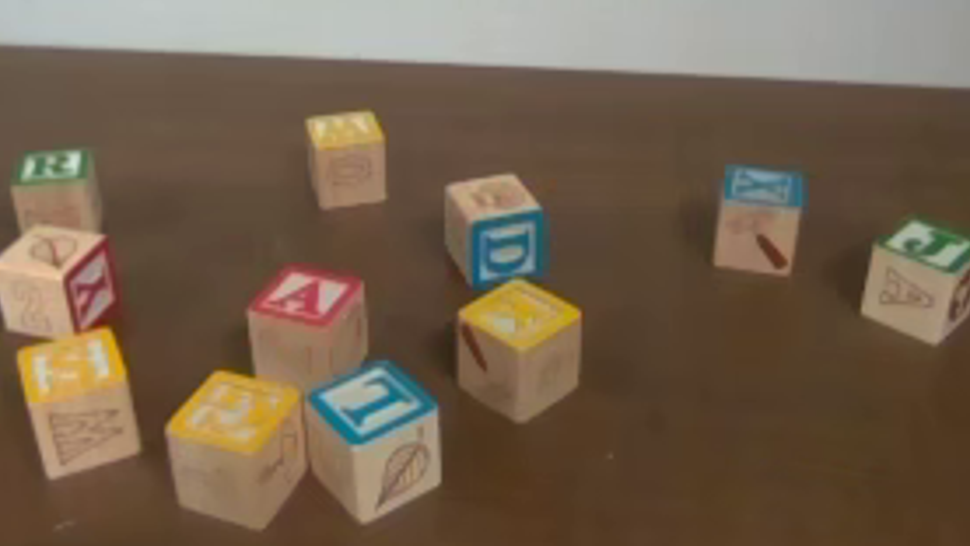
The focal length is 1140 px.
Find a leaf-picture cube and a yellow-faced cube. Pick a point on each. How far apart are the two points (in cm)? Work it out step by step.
Leaf-picture cube: pixel (369, 414), depth ≈ 33.5 cm
Yellow-faced cube: pixel (68, 369), depth ≈ 35.9 cm
Offset across the image ≈ 9.7 cm
Depth offset = 35.9 − 33.5 = 2.4 cm
Straight-line distance = √(offset across the image² + depth offset²) = √(9.7² + 2.4²) = 10.0 cm
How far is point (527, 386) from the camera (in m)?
0.373
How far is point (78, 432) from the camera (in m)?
0.356
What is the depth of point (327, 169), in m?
0.500
